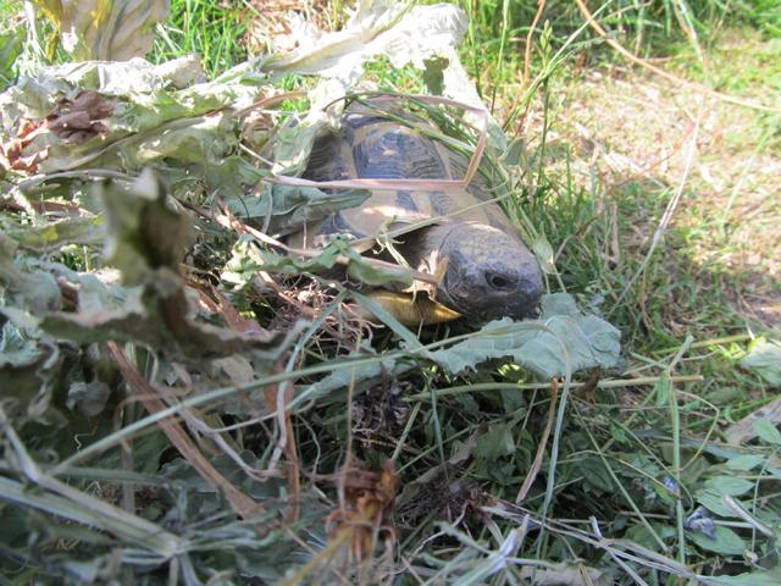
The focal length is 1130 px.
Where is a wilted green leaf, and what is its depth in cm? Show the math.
Location: (541, 342)
Opposite edges: (431, 354), (619, 335)
Apparent size = √((619 - 431)² + (354 - 335)²) = 189 px
Real size ≈ 7.4 cm
Distance from the camera = focal length × real size / apparent size = 1130 × 7.4 / 189 = 44.2 cm
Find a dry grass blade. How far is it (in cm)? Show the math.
Location: (183, 438)
Opposite edges: (107, 343), (251, 518)
Apparent size = √((251 - 107)² + (518 - 343)²) = 227 px
Real size ≈ 7.6 cm
Distance from the camera = focal length × real size / apparent size = 1130 × 7.6 / 227 = 37.8 cm
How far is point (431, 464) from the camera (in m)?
0.474
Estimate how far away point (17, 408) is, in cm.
35.2
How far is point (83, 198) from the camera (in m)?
0.473
